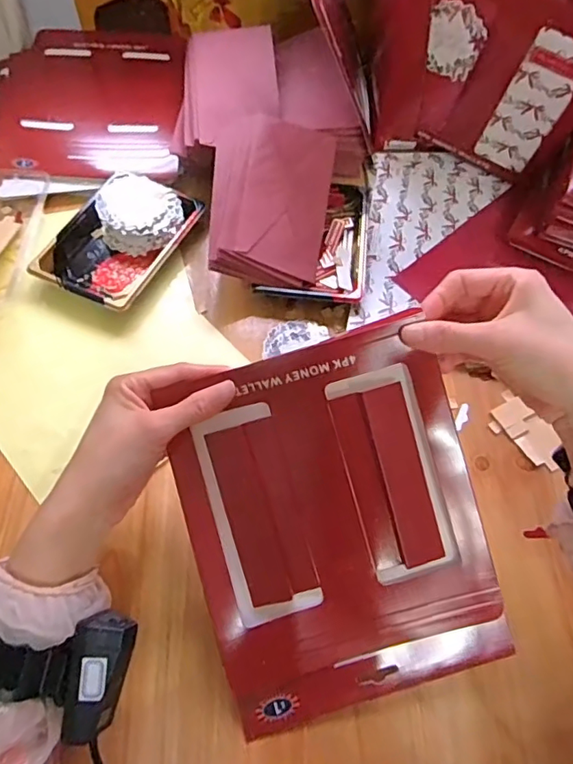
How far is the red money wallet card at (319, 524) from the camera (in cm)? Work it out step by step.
Edges: (284, 354), (377, 698)
True size ≈ 24.4 cm
Apparent size = √((377 - 284)² + (698 - 354)²) = 356 px
Focal length ≈ 540 px
Depth = focal length × true size / apparent size = 540 × 24.4 / 356 = 37.0 cm
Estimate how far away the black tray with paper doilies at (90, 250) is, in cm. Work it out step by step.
Edges: (28, 270), (203, 205)
True size ≈ 19.5 cm
Apparent size = √((203 - 28)² + (270 - 205)²) = 187 px
Depth = focal length × true size / apparent size = 540 × 19.5 / 187 = 56.3 cm
